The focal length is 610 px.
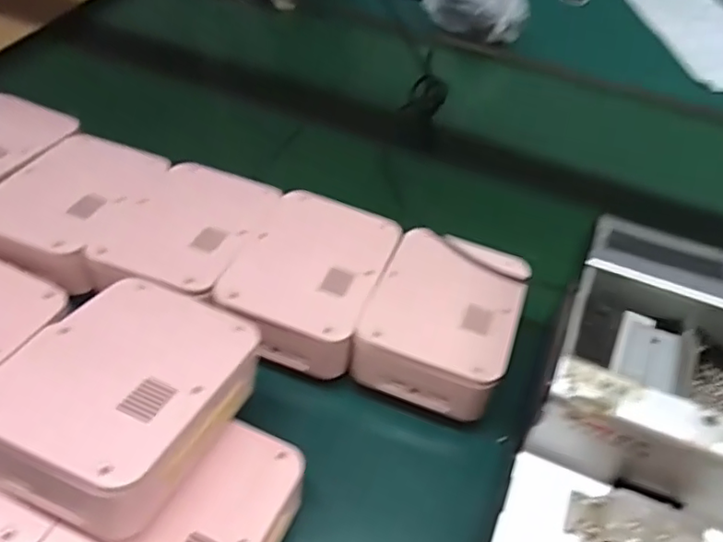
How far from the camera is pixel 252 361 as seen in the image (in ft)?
1.202

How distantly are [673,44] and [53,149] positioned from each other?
75.5 centimetres

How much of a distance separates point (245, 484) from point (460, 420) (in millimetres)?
141

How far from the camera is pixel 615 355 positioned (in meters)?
0.305

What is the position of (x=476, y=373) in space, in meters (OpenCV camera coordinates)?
(0.072, 0.064, 0.378)

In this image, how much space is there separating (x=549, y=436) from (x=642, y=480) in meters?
0.053

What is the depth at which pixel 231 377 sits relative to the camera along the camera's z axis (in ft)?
1.131

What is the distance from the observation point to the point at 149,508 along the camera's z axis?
0.310 metres

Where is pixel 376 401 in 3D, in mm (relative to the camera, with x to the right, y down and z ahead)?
(11, 92, 433)

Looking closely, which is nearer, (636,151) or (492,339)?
(492,339)

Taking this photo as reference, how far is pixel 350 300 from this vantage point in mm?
420

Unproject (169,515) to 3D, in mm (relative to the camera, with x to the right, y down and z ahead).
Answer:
(-100, 128, 325)

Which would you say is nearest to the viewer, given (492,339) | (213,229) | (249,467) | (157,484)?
(157,484)

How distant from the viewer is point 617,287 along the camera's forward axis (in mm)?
319

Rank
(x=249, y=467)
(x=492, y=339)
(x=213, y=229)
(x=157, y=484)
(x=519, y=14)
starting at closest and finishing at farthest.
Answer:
1. (x=157, y=484)
2. (x=249, y=467)
3. (x=492, y=339)
4. (x=213, y=229)
5. (x=519, y=14)

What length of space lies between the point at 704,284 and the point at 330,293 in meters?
0.229

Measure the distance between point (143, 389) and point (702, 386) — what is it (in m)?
0.312

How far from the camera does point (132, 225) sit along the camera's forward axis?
1.505 ft

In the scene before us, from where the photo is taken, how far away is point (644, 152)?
63.3 centimetres

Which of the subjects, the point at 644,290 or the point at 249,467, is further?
the point at 249,467

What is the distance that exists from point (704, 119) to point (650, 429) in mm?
466

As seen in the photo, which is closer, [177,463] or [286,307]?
[177,463]

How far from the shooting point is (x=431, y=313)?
408 mm
